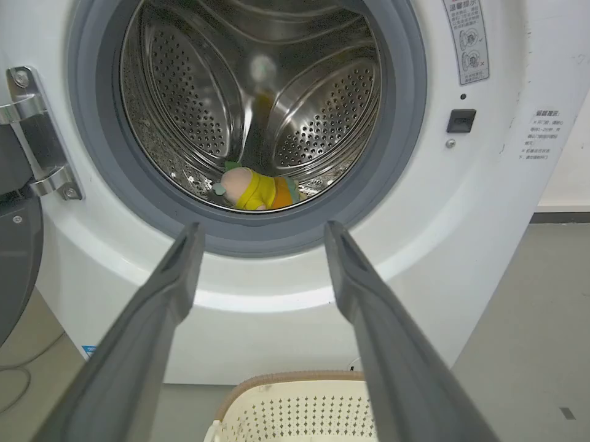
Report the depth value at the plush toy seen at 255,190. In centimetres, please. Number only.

51.4

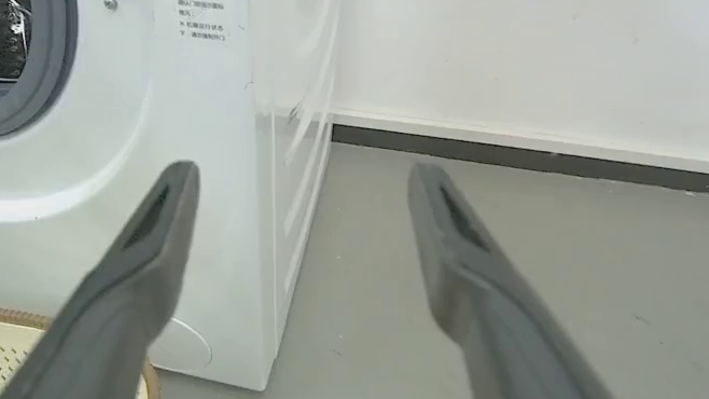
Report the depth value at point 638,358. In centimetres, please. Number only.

72.1

